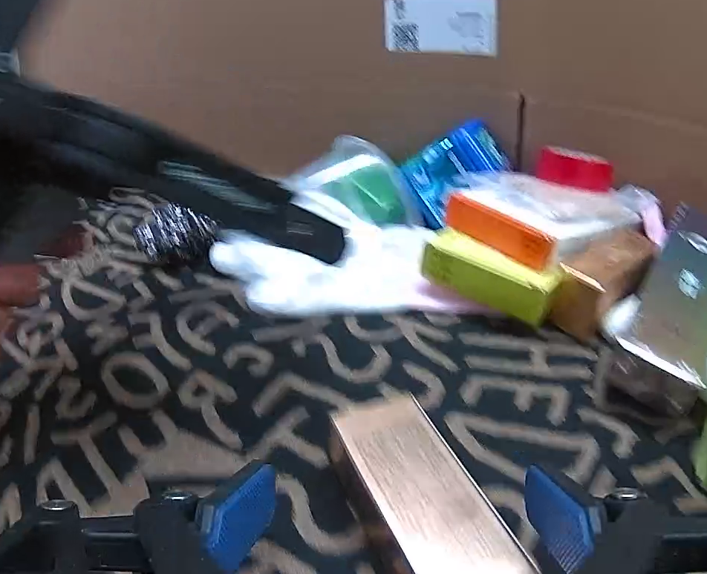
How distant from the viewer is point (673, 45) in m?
0.27

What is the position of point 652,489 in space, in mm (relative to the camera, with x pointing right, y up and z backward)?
(105, -71, -160)

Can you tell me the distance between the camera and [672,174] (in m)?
0.31

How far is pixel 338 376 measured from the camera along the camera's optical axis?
0.22 meters

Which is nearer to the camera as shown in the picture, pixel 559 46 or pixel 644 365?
pixel 644 365

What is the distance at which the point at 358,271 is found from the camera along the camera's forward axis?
0.29m

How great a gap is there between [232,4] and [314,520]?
404 millimetres

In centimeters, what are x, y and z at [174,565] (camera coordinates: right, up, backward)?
(-2.7, -3.9, -6.7)

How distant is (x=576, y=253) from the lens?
0.25 metres

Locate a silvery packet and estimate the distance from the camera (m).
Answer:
(681,294), 0.209 m

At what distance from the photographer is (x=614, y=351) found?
19.1 cm

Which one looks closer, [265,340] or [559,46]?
[265,340]

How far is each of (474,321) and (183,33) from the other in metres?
0.38

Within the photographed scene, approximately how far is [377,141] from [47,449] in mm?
311

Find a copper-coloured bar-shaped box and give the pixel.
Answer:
(436, 509)

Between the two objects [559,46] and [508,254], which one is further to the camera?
[559,46]

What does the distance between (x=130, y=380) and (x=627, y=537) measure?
0.21 metres

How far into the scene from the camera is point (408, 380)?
0.723 ft

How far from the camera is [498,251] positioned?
0.841ft
